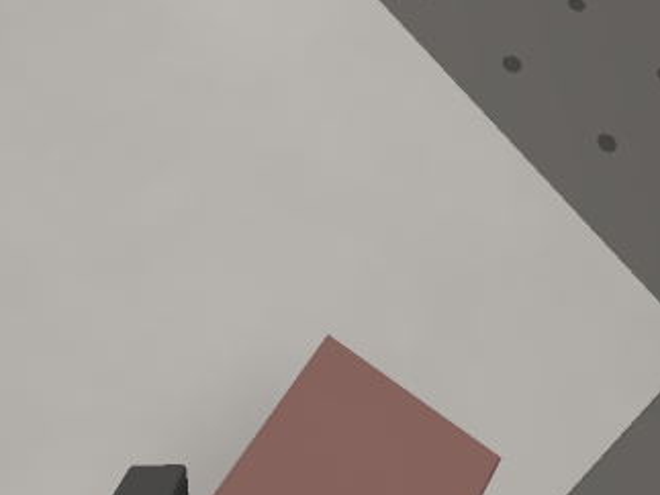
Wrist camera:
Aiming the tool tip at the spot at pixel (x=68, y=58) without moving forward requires 126 millimeters left and 79 millimeters up.
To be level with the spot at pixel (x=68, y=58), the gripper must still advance 143 millimeters.
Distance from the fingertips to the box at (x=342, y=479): 18 millimeters.
